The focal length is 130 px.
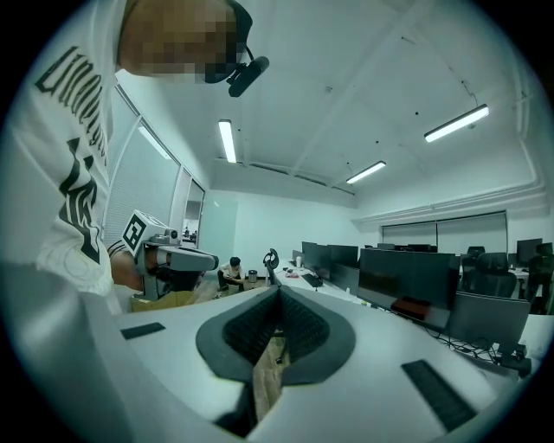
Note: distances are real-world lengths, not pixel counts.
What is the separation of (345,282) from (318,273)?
0.356 meters

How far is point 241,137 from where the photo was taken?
2934 millimetres

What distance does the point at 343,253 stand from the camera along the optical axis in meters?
1.491

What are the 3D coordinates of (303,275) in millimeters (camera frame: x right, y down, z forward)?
(343, 756, 1723)

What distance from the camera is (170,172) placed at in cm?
166.1

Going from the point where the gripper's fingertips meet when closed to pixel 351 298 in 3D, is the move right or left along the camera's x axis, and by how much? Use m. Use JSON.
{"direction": "right", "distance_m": 0.655}

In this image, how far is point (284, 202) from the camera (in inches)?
155.35

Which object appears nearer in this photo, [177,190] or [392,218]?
[177,190]

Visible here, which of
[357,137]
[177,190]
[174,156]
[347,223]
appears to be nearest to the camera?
[174,156]

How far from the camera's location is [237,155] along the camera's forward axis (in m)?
3.688

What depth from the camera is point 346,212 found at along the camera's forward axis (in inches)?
175.27

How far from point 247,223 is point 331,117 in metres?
3.154

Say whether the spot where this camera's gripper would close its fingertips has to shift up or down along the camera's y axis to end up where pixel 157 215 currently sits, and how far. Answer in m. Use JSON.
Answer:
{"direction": "up", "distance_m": 0.132}

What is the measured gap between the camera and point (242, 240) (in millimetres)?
3507

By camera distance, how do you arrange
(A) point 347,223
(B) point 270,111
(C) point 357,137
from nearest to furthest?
(B) point 270,111, (C) point 357,137, (A) point 347,223

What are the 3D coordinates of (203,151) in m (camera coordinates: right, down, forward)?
(-1.791, -1.666, 2.669)

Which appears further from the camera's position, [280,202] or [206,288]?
[280,202]

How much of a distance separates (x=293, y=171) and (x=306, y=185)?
66.5 centimetres

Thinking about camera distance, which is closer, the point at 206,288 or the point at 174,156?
the point at 174,156

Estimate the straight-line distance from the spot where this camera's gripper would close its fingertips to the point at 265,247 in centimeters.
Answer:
360.6

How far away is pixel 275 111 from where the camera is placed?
2102 mm

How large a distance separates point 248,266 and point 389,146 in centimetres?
473.7

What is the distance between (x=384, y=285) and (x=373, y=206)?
427.8cm

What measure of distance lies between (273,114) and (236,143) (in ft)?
4.680

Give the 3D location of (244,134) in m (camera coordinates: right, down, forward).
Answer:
(-0.791, -2.014, 2.658)

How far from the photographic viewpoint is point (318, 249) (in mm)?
1532

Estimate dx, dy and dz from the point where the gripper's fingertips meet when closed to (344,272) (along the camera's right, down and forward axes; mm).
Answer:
(690, 488, 1126)
